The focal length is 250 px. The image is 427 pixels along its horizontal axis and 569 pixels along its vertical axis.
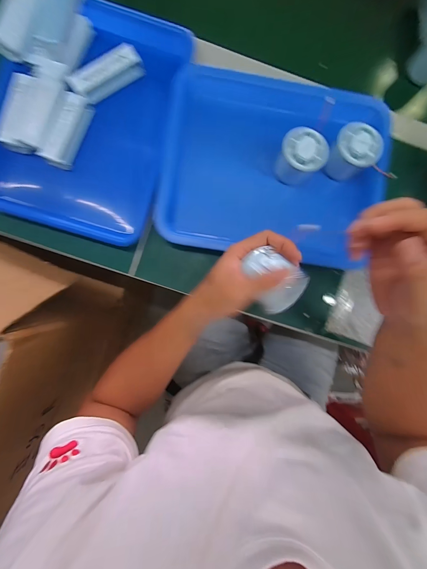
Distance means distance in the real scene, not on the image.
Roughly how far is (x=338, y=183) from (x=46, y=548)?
1.681ft

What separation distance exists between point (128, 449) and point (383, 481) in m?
0.25

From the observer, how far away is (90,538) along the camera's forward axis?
170 mm

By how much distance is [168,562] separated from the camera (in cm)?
16.0

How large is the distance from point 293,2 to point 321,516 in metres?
1.02

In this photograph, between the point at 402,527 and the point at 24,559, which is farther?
the point at 402,527

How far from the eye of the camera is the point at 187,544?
0.17m

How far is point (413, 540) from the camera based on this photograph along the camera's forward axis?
0.18m

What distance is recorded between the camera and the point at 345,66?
2.092ft

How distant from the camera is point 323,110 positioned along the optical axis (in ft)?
1.17

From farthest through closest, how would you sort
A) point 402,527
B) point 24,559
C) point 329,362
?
1. point 329,362
2. point 402,527
3. point 24,559

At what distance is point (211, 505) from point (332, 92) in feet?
1.61

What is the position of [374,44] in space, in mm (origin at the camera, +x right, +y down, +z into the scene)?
(367, -549, 569)

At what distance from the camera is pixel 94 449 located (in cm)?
25.4

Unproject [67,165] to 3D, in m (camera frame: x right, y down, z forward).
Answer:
(-0.216, -0.176, 0.367)

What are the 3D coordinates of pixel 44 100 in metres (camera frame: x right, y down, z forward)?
(-0.238, -0.260, 0.350)

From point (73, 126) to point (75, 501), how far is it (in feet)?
1.43

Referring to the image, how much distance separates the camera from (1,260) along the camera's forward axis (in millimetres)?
380

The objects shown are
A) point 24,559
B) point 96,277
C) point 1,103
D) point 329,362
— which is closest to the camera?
point 24,559

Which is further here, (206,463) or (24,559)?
(206,463)

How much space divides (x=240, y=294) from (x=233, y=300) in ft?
0.04

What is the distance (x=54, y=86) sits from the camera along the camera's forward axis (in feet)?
1.16

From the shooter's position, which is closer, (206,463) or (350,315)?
(206,463)
